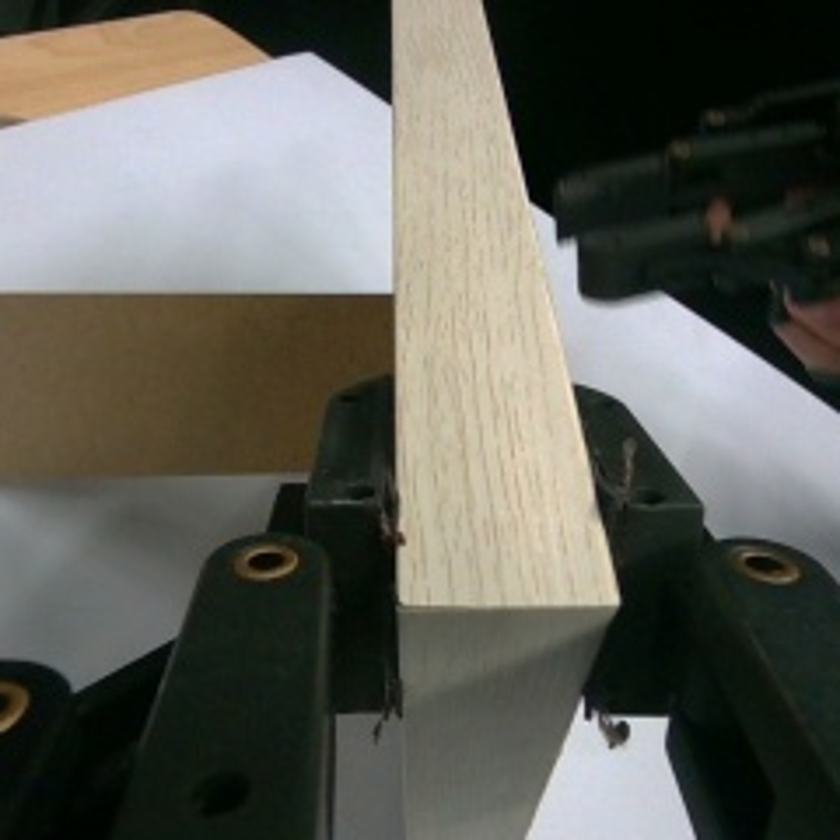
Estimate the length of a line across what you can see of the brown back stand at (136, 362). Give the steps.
Physical size ≈ 5.6 cm
Endpoints: (136, 295), (136, 474)
Apparent size = 474 - 295 = 179 px
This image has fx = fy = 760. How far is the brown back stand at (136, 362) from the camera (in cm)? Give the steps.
Depth = focal length · physical size / apparent size = 760 · 5.6 / 179 = 23.8 cm
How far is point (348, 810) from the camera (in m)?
0.229
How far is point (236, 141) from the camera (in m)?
0.448
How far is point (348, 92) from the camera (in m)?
0.549
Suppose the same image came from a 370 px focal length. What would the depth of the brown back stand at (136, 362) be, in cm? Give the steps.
Depth = focal length · physical size / apparent size = 370 · 5.6 / 179 = 11.6 cm
